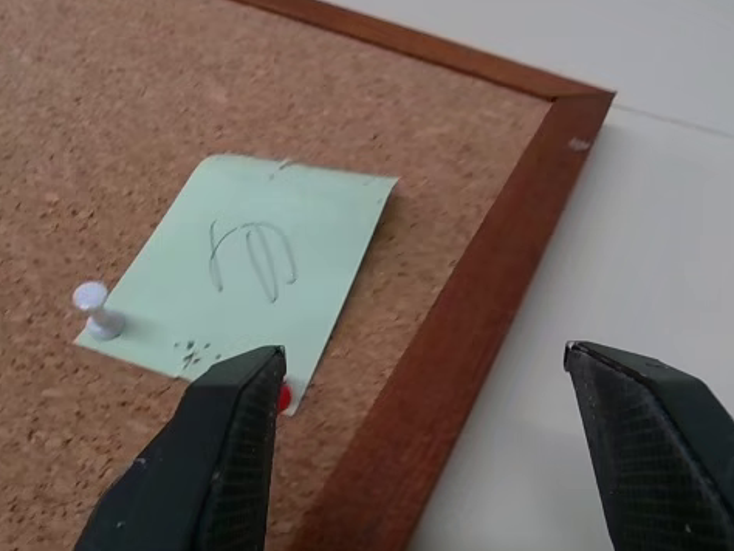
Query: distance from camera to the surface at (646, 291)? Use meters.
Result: 0.159 meters
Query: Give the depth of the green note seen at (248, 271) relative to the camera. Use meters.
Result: 0.142 meters
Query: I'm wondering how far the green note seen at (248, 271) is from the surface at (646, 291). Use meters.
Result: 0.102 meters
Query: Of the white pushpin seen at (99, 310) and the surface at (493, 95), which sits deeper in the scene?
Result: The surface at (493, 95)
